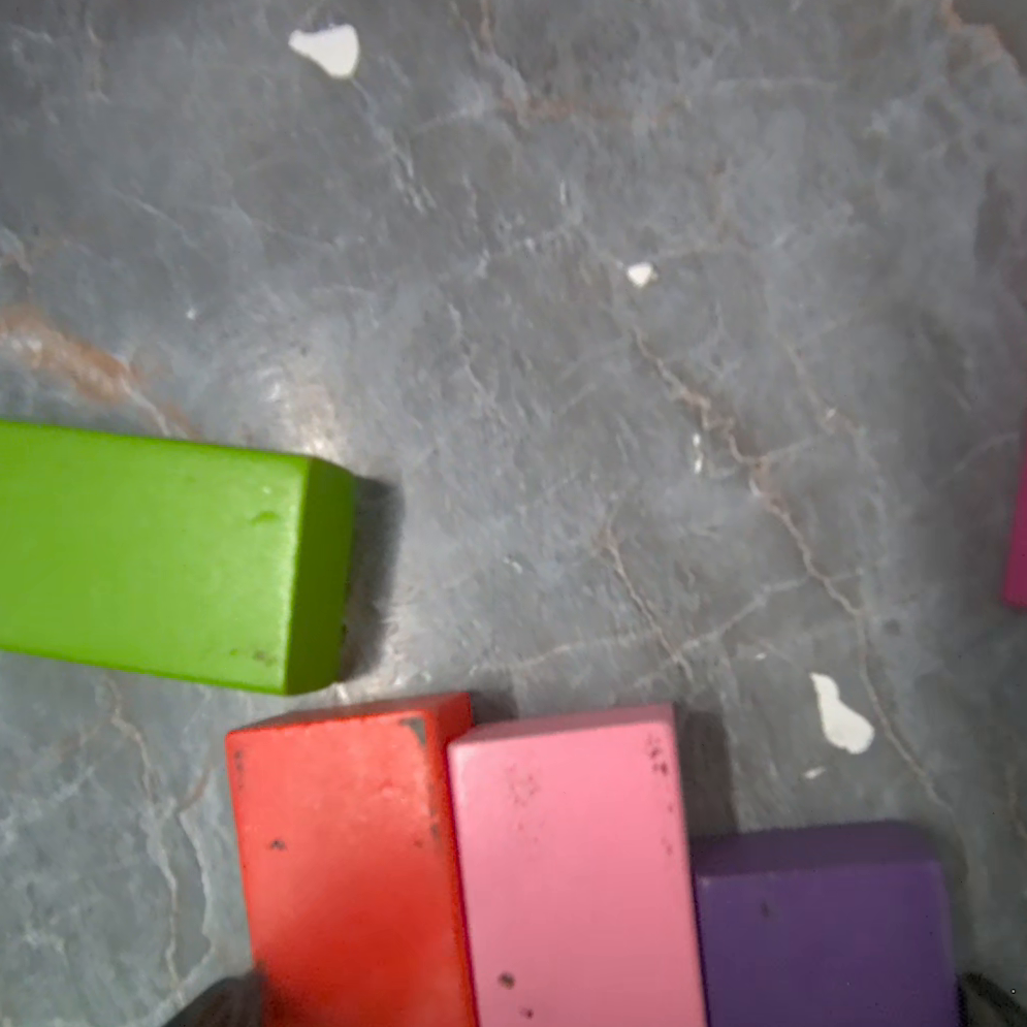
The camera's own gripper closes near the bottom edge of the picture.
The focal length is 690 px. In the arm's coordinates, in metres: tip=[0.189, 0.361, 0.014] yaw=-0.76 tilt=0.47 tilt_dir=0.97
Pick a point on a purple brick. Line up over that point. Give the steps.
Purple brick: pixel (823, 1019)
Where the gripper would land: (607, 1011)
Gap right in the image ≈ 0.027 m
Gap up in the image ≈ 0.005 m
Image right, in the arm's axes = (cos(yaw), sin(yaw)) = (cos(-0.76), sin(-0.76)) = (0.725, -0.689)
Image up, in the arm's axes = (-sin(yaw), cos(yaw)) = (0.689, 0.725)
Move = gap right × image right + gap up × image up = 0.027 × (0.725, -0.689) + 0.005 × (0.689, 0.725) = (0.023, -0.015) m
New position = tip + move = (0.189, 0.361) + (0.023, -0.015) = (0.212, 0.346) m
Distance to move = √(0.023² + (-0.015)²) = 0.027 m
Lined up to begin with (within 0.02 m)? 0.027 ≥ 0.02, so no
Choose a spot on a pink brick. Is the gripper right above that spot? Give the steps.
Pink brick: pixel (575, 941)
Where the gripper would land: (607, 1011)
Gap right in the image ≈ -0.003 m
Gap up in the image ≈ 0.014 m
Image right, in the arm's axes = (cos(yaw), sin(yaw)) = (cos(-0.76), sin(-0.76)) = (0.725, -0.689)
Image up, in the arm's axes = (-sin(yaw), cos(yaw)) = (0.689, 0.725)
Move = gap right × image right + gap up × image up = -0.003 × (0.725, -0.689) + 0.014 × (0.689, 0.725) = (0.007, 0.012) m
New position = tip + move = (0.189, 0.361) + (0.007, 0.012) = (0.196, 0.373) m
Distance to move = √(0.007² + 0.012²) = 0.014 m
Lined up (within 0.02 m)? 0.014 < 0.02, so yes
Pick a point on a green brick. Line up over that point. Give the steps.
Green brick: pixel (105, 547)
Where the gripper would land: (607, 1011)
Gap right in the image ≈ -0.065 m
Gap up in the image ≈ 0.058 m
Image right, in the arm's axes = (cos(yaw), sin(yaw)) = (cos(-0.76), sin(-0.76)) = (0.725, -0.689)
Image up, in the arm's axes = (-sin(yaw), cos(yaw)) = (0.689, 0.725)
Move = gap right × image right + gap up × image up = -0.065 × (0.725, -0.689) + 0.058 × (0.689, 0.725) = (-0.007, 0.087) m
New position = tip + move = (0.189, 0.361) + (-0.007, 0.087) = (0.182, 0.448) m
Distance to move = √((-0.007)² + 0.087²) = 0.087 m
Lined up to begin with (within 0.02 m)? 0.087 ≥ 0.02, so no
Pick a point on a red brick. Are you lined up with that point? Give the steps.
Red brick: pixel (361, 941)
Where the gripper would land: (607, 1011)
Gap right in the image ≈ -0.031 m
Gap up in the image ≈ 0.012 m
Image right, in the arm's axes = (cos(yaw), sin(yaw)) = (cos(-0.76), sin(-0.76)) = (0.725, -0.689)
Image up, in the arm's axes = (-sin(yaw), cos(yaw)) = (0.689, 0.725)
Move = gap right × image right + gap up × image up = -0.031 × (0.725, -0.689) + 0.012 × (0.689, 0.725) = (-0.014, 0.030) m
New position = tip + move = (0.189, 0.361) + (-0.014, 0.030) = (0.175, 0.391) m
Distance to move = √((-0.014)² + 0.030²) = 0.033 m
Lined up (within 0.02 m)? 0.033 ≥ 0.02, so no
